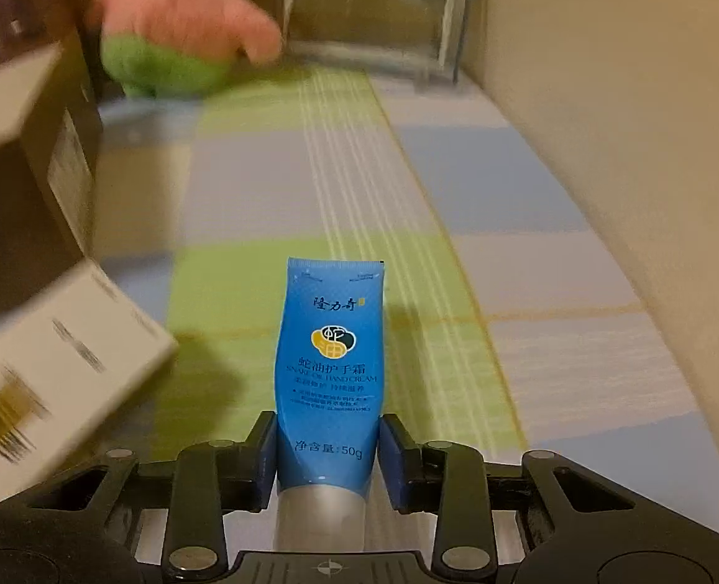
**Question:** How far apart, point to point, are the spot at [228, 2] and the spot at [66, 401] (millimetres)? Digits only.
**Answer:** 413

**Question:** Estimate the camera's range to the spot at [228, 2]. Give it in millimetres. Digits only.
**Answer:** 390

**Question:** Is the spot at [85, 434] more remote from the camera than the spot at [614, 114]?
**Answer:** No.

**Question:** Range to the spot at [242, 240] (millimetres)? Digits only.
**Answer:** 297

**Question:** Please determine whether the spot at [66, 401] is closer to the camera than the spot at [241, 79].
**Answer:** Yes.

